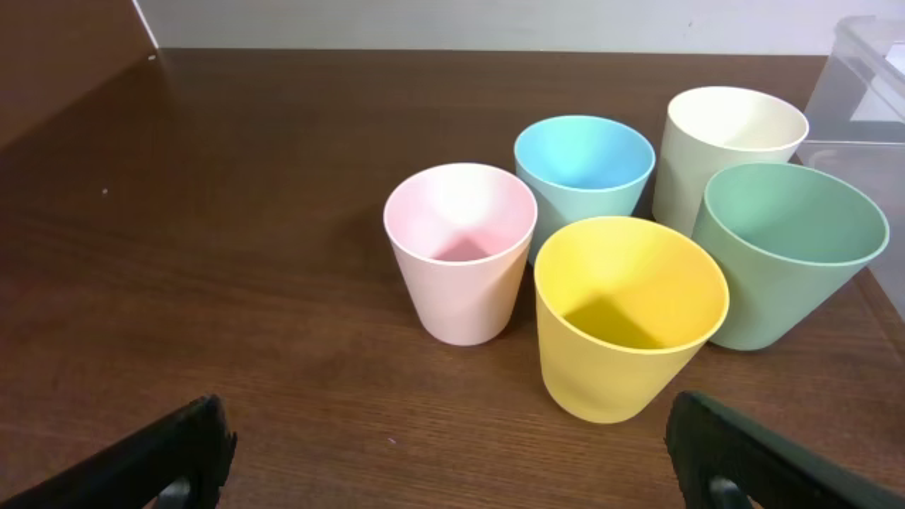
Q1. If the photo were a map with north at the top, would the blue cup at <586, 157> be south of the pale yellow-green cup at <629, 282>?
a) no
b) yes
A1. a

Q2. For the quickest grab of the container at <853, 147>, should the gripper parked at the left or right edge of the picture be used?
a) right
b) left
A2. a

Q3. If the wrist turned the camera away from the container at <853, 147>, would it be turning left or right?
a) right
b) left
A3. b

Q4. Which direction, right or left as seen by the camera, moves the pale yellow-green cup at <629, 282> horizontally farther from the pink cup at <460, 211>?
a) left
b) right
A4. b

Q5. Would moving the gripper left in the camera's view bring it closer to the pale yellow-green cup at <629, 282>?
a) yes
b) no
A5. b

